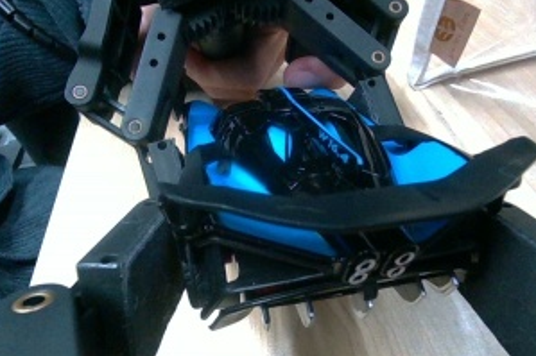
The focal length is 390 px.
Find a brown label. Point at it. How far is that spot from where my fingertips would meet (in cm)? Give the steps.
Where the fingertips would meet: at (311, 222), depth: about 11.2 cm
Brown label: at (459, 16), depth: about 18.9 cm
Ahead = object depth - fingertip depth = 18.9 - 11.2 = 7.7 cm
Right of the fingertips: about 7.8 cm
Down from the fingertips: about -9.6 cm
Distance = sqrt(ahead^2 + right^2 + down^2) = sqrt(7.7^2 + 7.8^2 + (-9.6)^2) = 14.6 cm
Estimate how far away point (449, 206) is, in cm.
7.0
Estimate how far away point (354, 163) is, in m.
0.089
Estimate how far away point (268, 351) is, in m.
0.144
